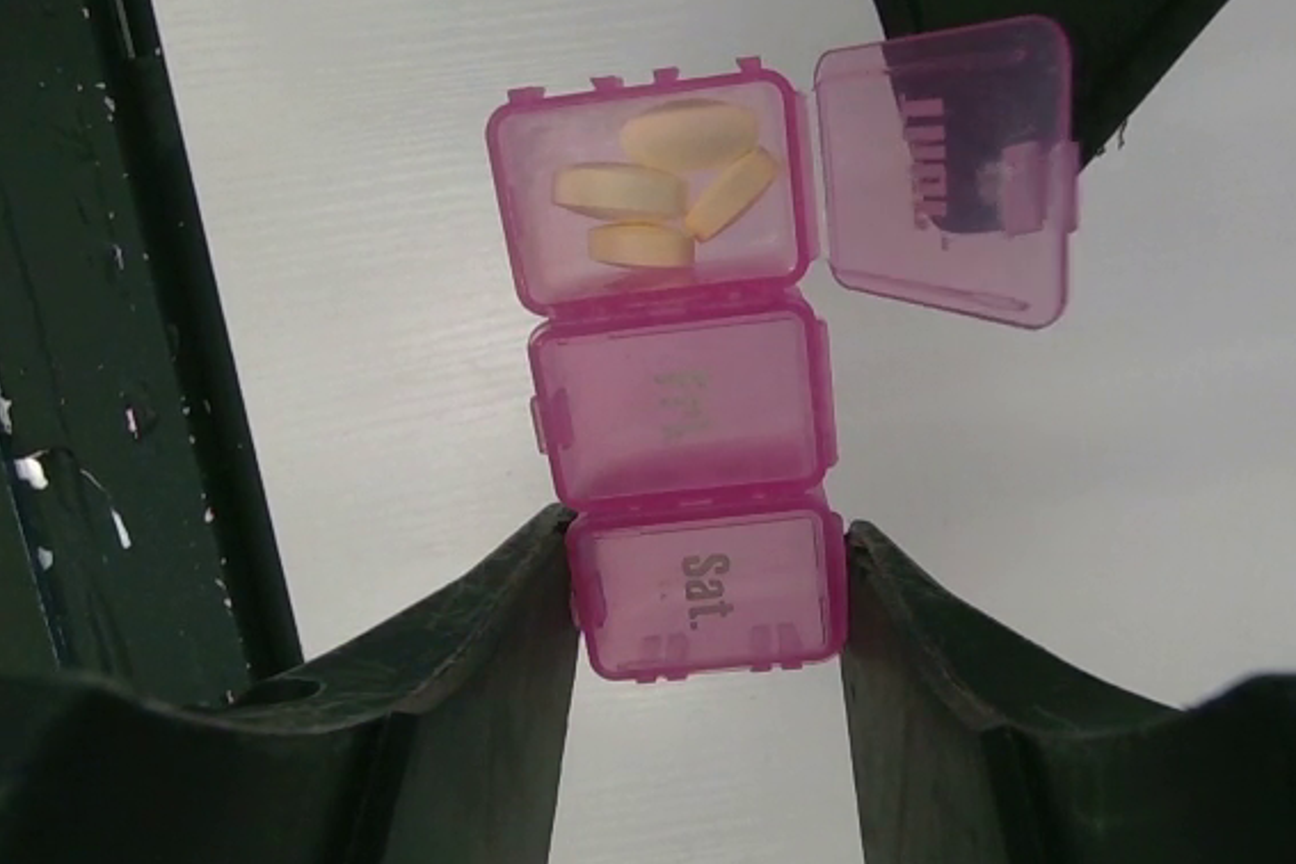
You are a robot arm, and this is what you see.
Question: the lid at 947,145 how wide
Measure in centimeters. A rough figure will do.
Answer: 3

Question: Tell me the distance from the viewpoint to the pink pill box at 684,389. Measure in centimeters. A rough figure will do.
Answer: 12

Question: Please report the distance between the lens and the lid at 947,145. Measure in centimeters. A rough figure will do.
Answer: 10

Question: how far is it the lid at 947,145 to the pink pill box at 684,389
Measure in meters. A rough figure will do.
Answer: 0.04

